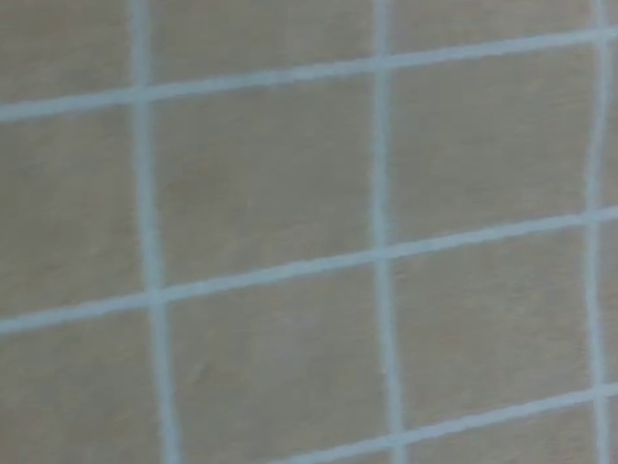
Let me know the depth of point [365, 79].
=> Approximately 24.4 centimetres.
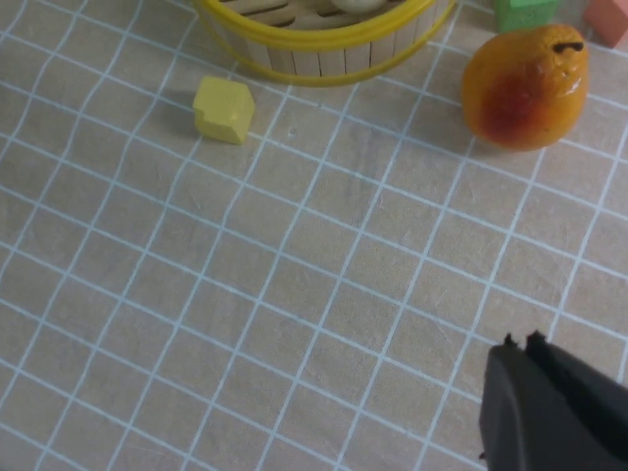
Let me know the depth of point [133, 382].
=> Approximately 43.0 centimetres.
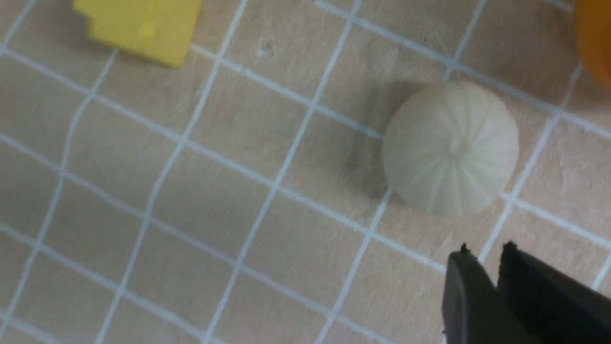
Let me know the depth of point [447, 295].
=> Approximately 10.5 centimetres.
